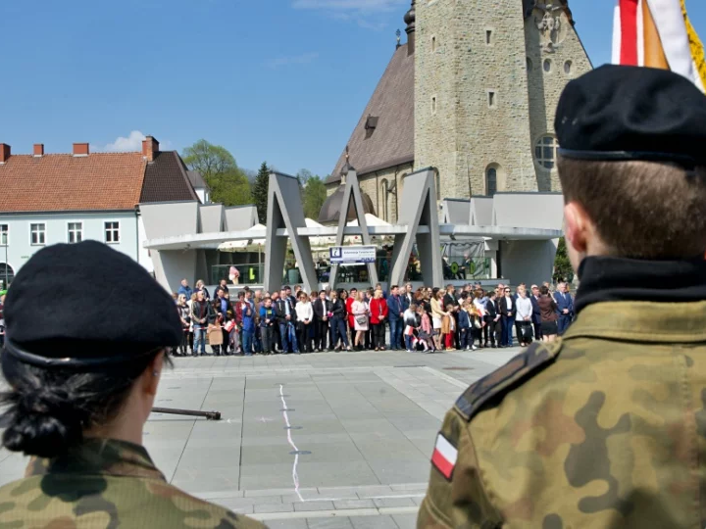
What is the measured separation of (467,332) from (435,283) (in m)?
7.21

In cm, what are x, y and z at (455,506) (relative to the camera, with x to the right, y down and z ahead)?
(19, 45, 162)

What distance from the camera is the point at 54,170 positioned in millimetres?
65111

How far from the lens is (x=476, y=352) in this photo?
2339 cm

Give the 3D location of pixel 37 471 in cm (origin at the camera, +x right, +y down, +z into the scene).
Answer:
(-66, 44, 182)

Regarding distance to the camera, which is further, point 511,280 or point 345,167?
point 345,167

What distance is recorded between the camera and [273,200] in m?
29.8

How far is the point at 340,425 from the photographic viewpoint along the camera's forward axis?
439 inches

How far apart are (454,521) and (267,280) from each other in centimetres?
2861

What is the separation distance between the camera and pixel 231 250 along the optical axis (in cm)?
4095

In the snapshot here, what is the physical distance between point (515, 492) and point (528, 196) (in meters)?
41.6

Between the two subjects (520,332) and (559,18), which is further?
(559,18)

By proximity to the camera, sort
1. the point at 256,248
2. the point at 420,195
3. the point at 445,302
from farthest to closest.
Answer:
the point at 256,248 > the point at 420,195 > the point at 445,302

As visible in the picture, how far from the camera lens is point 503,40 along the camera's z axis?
54557 millimetres

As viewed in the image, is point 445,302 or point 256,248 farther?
point 256,248

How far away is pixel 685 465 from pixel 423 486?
255 inches

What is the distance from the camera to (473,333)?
24954 millimetres

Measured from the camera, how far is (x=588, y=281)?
1.77m

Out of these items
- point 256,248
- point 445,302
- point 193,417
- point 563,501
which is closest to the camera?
point 563,501

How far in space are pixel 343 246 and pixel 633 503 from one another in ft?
93.9

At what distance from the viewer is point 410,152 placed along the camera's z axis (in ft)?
214

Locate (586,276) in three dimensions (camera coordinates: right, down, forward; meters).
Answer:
(0.48, 0.03, 1.78)

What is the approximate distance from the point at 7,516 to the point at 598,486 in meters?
1.14
